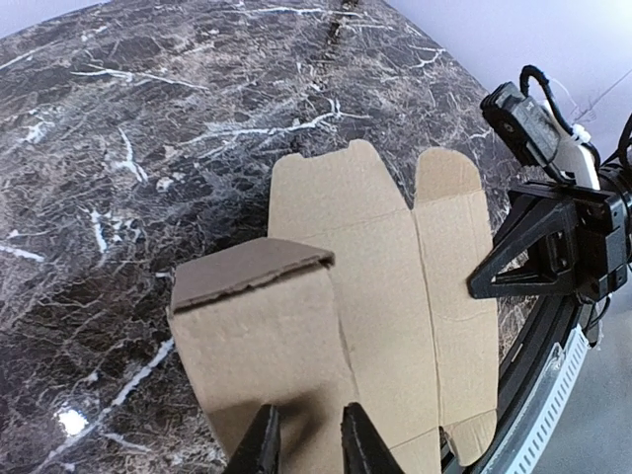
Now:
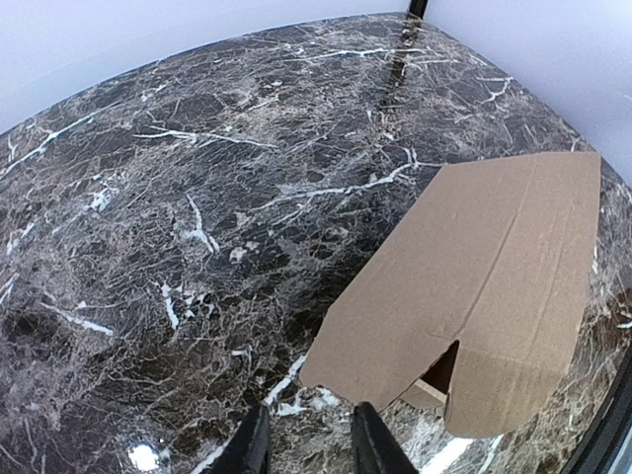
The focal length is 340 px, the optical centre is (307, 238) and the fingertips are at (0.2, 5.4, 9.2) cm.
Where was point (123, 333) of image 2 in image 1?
[53, 259]
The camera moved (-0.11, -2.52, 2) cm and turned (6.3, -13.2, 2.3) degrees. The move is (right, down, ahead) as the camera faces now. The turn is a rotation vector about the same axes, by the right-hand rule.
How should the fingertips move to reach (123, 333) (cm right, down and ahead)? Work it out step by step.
In image 1: (53, 259)
Lens distortion: too large to triangulate
Estimated depth ≈ 23.2 cm
Right of the camera ≈ -14.4 cm
Down from the camera ≈ 7.4 cm
From the fingertips = (right, down, depth) - fingertips = (-14.4, 7.4, 23.2) - (0.2, 5.4, 9.2) = (-14.6, 2.0, 14.0) cm
Would closing now pinch that exact spot? no
